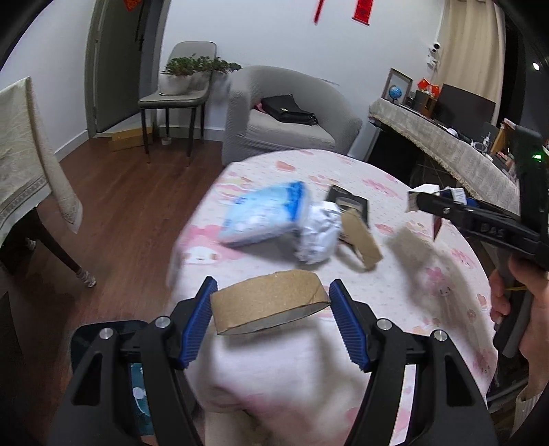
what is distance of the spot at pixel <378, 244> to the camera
The camera is 0.225 meters from the spot at pixel <378, 244>.

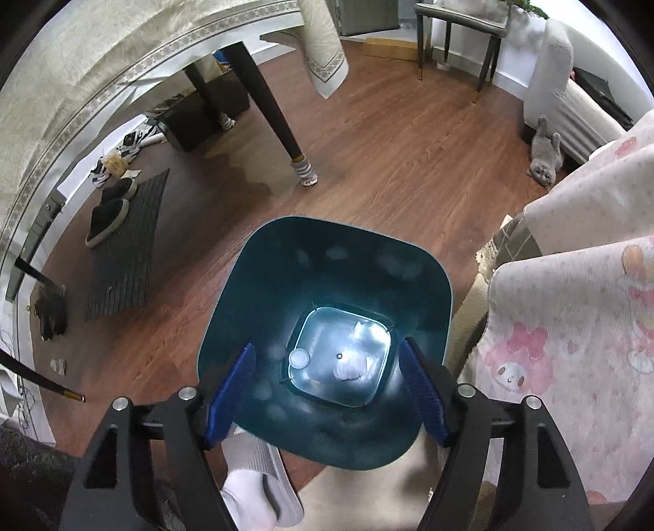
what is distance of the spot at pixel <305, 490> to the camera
The camera is 0.367 meters from the spot at pixel <305, 490>.

